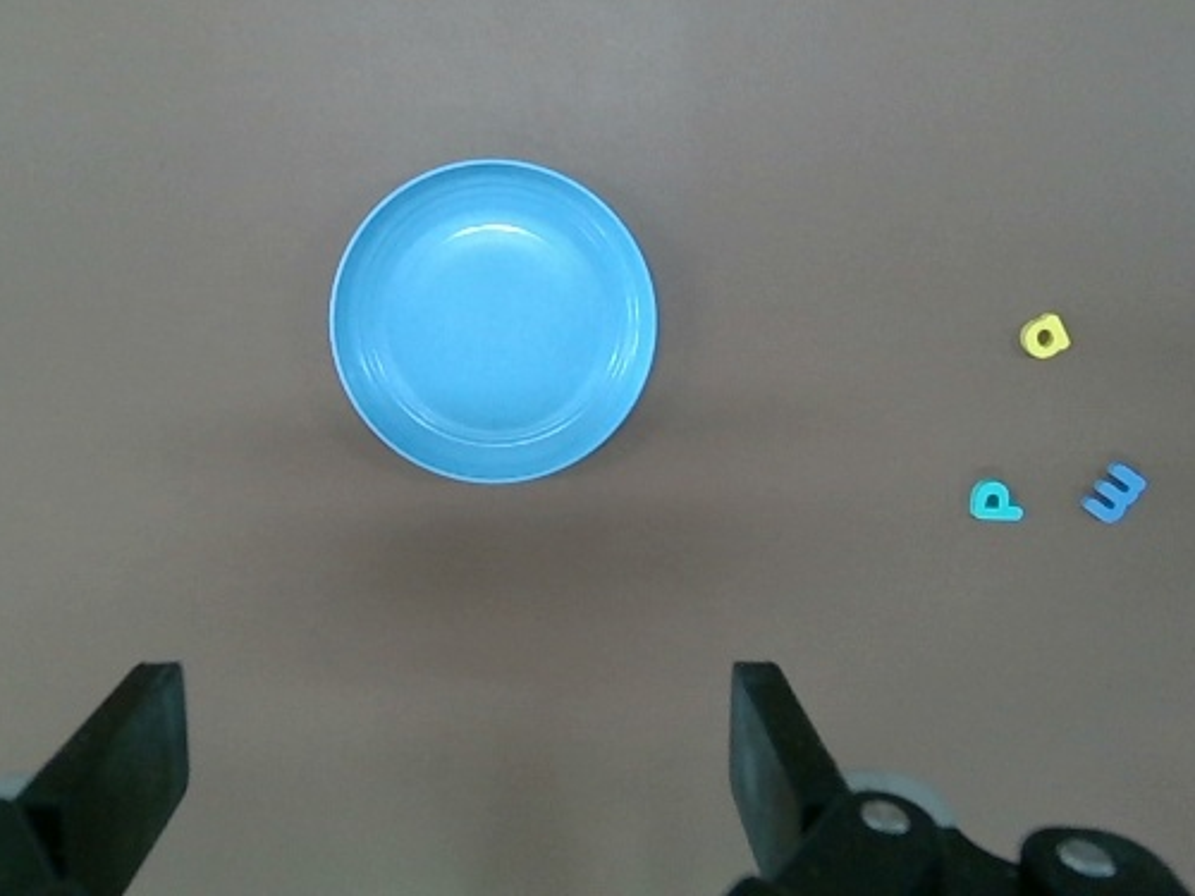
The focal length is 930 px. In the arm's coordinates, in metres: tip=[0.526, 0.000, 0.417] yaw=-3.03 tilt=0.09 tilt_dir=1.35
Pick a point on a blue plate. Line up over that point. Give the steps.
Blue plate: pixel (493, 297)
Where the gripper would land: (522, 318)
Offset right in the picture ~ -0.018 m
Offset up in the picture ~ 0.013 m
Picture right, in the arm's axes = (cos(yaw), sin(yaw)) = (cos(-3.03), sin(-3.03)) = (-0.994, -0.111)
Picture up, in the arm's axes = (-sin(yaw), cos(yaw)) = (0.111, -0.994)
Move = offset right * picture right + offset up * picture up = -0.018 * (-0.994, -0.111) + 0.013 * (0.111, -0.994) = (0.019, -0.011) m
New position = tip + move = (0.526, 0.000) + (0.019, -0.011) = (0.545, -0.011) m
Length of the move = sqrt(0.019**2 + (-0.011)**2) = 0.022 m
Already lined up (within 0.02 m)? 0.022 >= 0.02, so no
